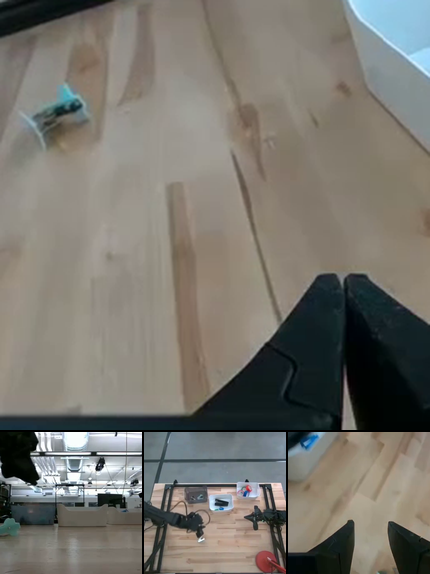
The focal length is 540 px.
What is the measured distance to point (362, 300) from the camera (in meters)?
0.088

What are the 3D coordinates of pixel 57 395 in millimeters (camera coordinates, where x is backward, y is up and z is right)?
(-248, -79, -67)

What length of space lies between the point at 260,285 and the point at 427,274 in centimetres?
7.6

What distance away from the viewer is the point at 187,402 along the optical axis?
0.221m

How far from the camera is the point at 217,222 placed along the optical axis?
0.298 meters

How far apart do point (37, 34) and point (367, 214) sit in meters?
0.513

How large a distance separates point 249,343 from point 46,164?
0.238m

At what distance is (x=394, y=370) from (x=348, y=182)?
0.226 m

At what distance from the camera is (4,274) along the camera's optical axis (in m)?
0.326

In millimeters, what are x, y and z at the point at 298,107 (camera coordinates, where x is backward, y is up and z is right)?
(-359, 72, 57)

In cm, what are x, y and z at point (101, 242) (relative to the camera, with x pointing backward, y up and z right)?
(-31.9, -1.5, -6.2)

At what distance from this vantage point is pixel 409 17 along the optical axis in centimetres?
34.0

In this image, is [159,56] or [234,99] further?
[159,56]

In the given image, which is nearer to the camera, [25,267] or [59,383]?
[59,383]

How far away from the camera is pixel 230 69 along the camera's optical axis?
0.434 metres

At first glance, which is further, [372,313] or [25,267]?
[25,267]

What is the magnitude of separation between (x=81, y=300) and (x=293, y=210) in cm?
11.8

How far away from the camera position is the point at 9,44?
0.651 m

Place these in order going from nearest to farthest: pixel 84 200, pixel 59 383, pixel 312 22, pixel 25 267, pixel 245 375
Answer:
pixel 245 375 < pixel 59 383 < pixel 25 267 < pixel 84 200 < pixel 312 22

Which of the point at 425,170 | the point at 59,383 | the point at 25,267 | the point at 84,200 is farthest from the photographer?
the point at 84,200

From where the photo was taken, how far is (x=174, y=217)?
0.314 m

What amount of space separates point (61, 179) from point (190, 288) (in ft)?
0.531

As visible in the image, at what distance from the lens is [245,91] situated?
1.304 ft
